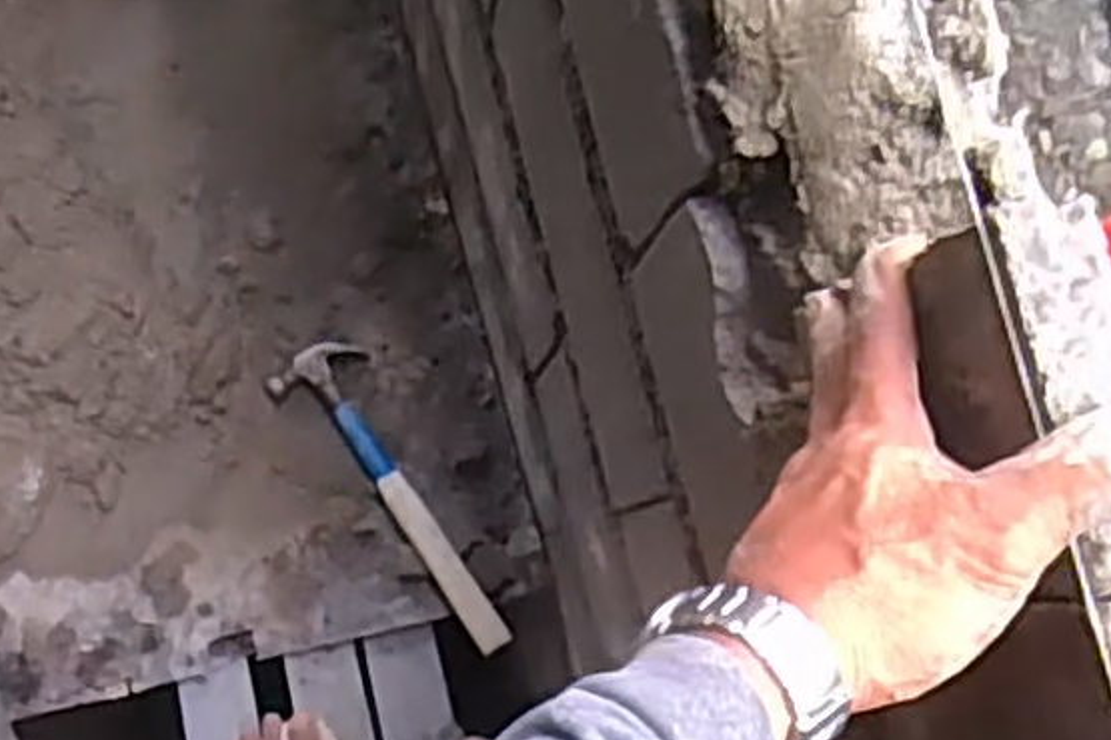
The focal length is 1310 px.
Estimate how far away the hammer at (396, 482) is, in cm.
141.4
